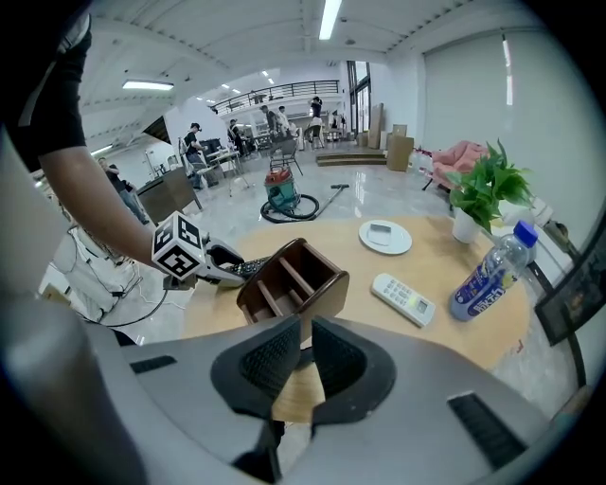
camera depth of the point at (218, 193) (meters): 2.553
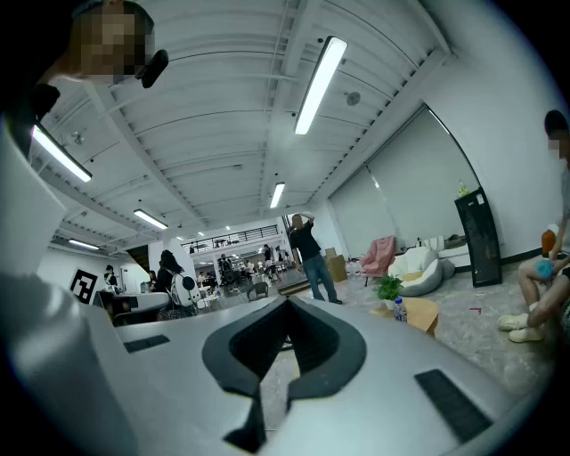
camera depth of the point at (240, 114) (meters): 1.354
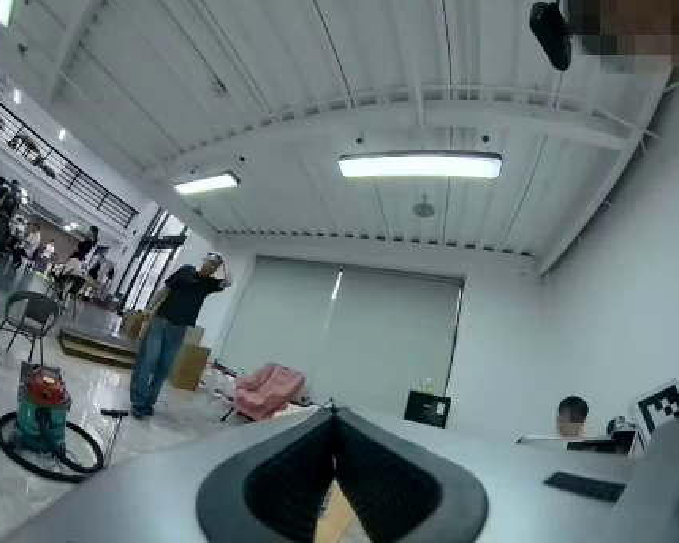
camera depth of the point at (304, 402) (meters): 2.824
